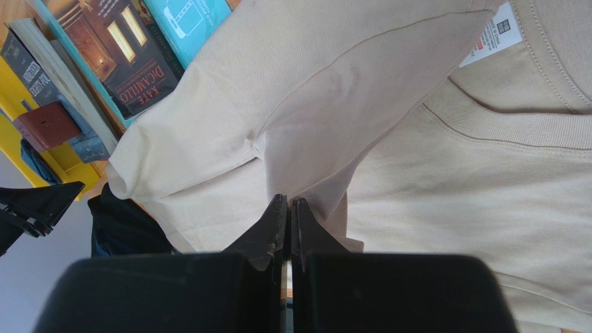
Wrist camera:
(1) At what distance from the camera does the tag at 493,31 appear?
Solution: 0.180 meters
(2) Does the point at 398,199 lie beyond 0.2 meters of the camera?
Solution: Yes
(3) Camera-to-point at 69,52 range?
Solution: 0.431 meters
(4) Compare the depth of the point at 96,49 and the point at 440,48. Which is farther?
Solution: The point at 96,49
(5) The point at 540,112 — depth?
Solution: 0.190 meters
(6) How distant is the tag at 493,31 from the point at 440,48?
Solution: 0.030 meters
